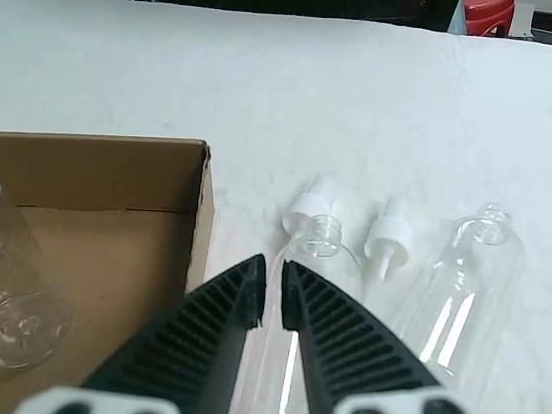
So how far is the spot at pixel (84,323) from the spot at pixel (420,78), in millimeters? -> It comes to 337 mm.
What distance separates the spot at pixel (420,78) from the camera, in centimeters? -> 40.6 cm from the camera.
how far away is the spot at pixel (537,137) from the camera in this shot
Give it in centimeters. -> It's 35.2 cm away.
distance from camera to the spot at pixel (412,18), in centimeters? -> I'd estimate 65.3 cm.
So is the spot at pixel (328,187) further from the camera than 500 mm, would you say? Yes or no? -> No.
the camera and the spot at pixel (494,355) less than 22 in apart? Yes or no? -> Yes.
